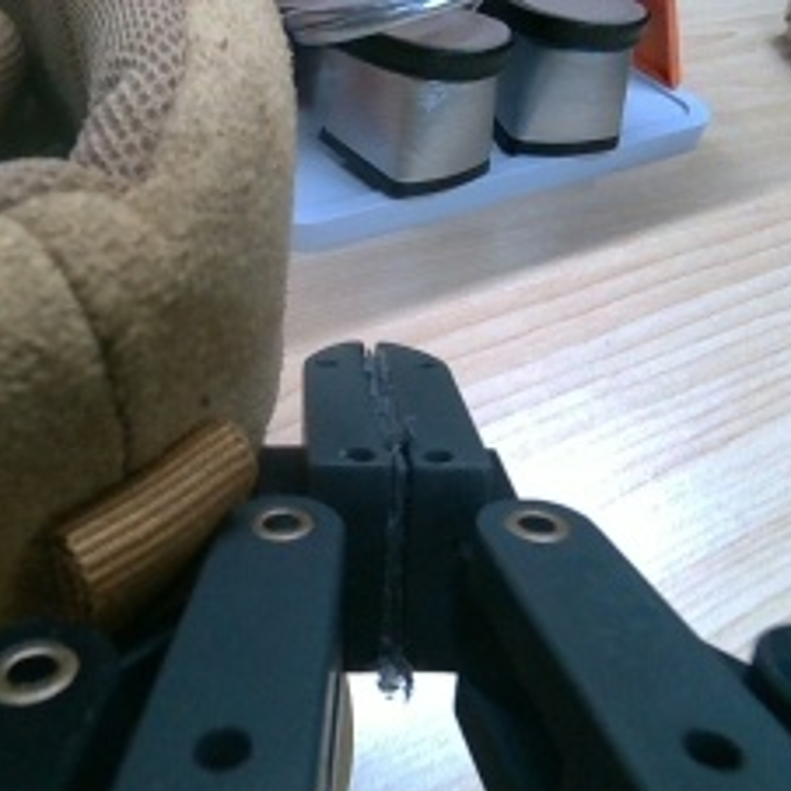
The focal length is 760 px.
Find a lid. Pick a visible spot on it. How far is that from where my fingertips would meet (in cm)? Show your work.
Where the fingertips would meet: pixel (351, 386), depth ≈ 10.8 cm
Lid: pixel (446, 47), depth ≈ 24.3 cm
Ahead = object depth − fingertip depth = 24.3 − 10.8 = 13.5 cm
Right of the fingertips ≈ 3.6 cm
Down from the fingertips ≈ -11.5 cm
Straight-line distance = √(ahead² + right² + down²) = √(13.5² + 3.6² + (-11.5)²) = 18.1 cm
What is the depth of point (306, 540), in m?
0.07
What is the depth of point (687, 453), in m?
0.23
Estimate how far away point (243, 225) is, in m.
0.07
